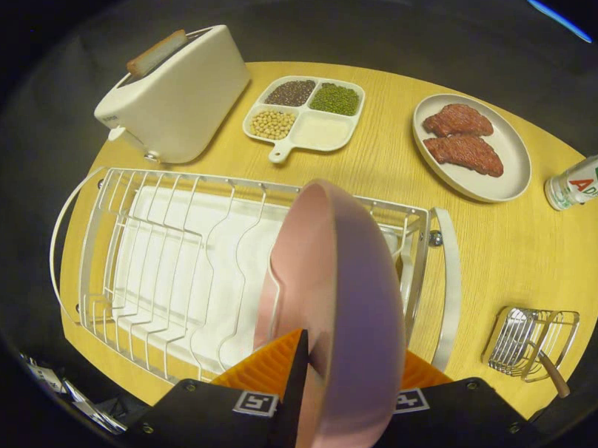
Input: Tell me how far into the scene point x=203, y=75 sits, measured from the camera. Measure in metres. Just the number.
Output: 0.251
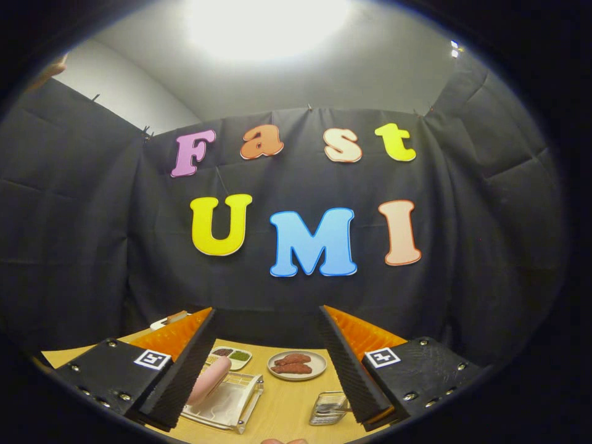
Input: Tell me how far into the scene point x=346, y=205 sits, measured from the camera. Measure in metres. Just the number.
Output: 0.838
